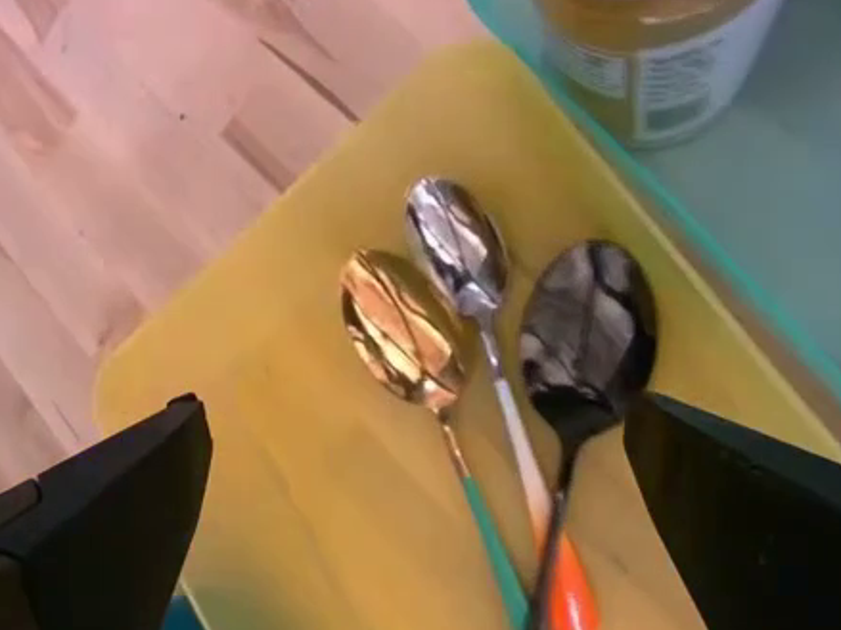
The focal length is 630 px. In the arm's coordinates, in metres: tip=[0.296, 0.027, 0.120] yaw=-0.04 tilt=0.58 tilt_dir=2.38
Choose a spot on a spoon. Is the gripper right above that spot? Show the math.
Spoon: at (590, 311)
Going straight down, the gripper lands at: (551, 383)
Gap right in the image ~ 0.012 m
Gap up in the image ~ 0.024 m
Image right, in the arm's axes = (cos(yaw), sin(yaw)) = (cos(-0.04), sin(-0.04)) = (0.999, -0.040)
Image up, in the arm's axes = (-sin(yaw), cos(yaw)) = (0.040, 0.999)
Move = gap right * image right + gap up * image up = 0.012 * (0.999, -0.040) + 0.024 * (0.040, 0.999) = (0.013, 0.023) m
Goal = tip + move = (0.296, 0.027) + (0.013, 0.023) = (0.309, 0.050) m
Distance to move = sqrt(0.013**2 + 0.023**2) = 0.026 m
Lined up (within 0.02 m)? 0.026 >= 0.02, so no
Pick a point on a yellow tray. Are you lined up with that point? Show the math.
Yellow tray: at (338, 583)
Going straight down, the gripper lands at: (551, 383)
Gap right in the image ~ -0.091 m
Gap up in the image ~ -0.088 m
Image right, in the arm's axes = (cos(yaw), sin(yaw)) = (cos(-0.04), sin(-0.04)) = (0.999, -0.040)
Image up, in the arm's axes = (-sin(yaw), cos(yaw)) = (0.040, 0.999)
Move = gap right * image right + gap up * image up = -0.091 * (0.999, -0.040) + (-0.088) * (0.040, 0.999) = (-0.094, -0.084) m
Goal = tip + move = (0.296, 0.027) + (-0.094, -0.084) = (0.202, -0.057) m
Distance to move = sqrt((-0.094)**2 + (-0.084)**2) = 0.126 m
Lined up (within 0.02 m)? 0.126 >= 0.02, so no
